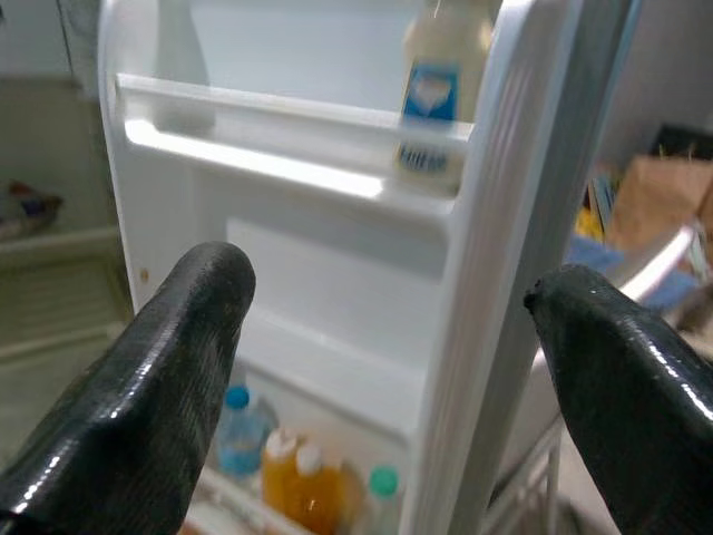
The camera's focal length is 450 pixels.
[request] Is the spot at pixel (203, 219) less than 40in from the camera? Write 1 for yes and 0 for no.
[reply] 1
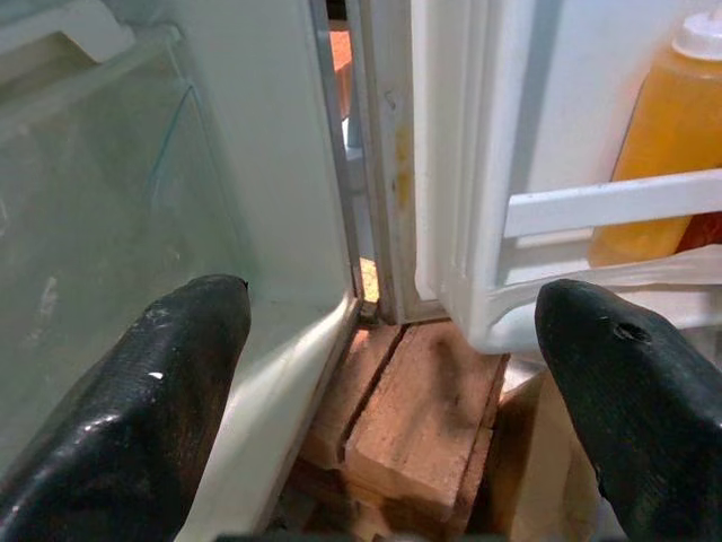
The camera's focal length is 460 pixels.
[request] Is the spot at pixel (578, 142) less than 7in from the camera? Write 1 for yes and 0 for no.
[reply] 0
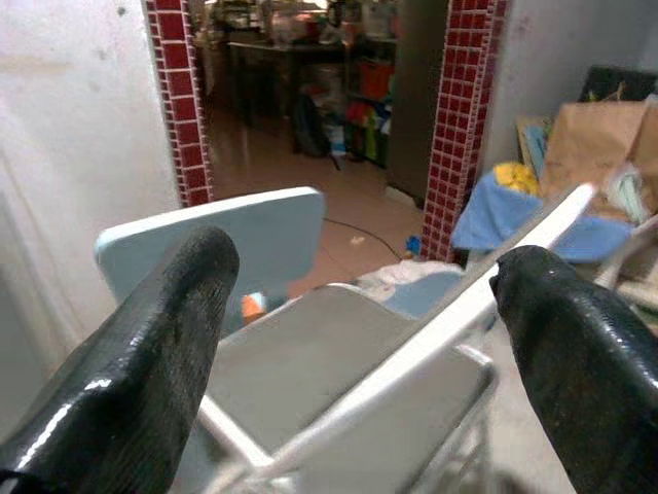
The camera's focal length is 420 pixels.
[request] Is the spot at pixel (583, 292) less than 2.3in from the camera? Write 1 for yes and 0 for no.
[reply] 0
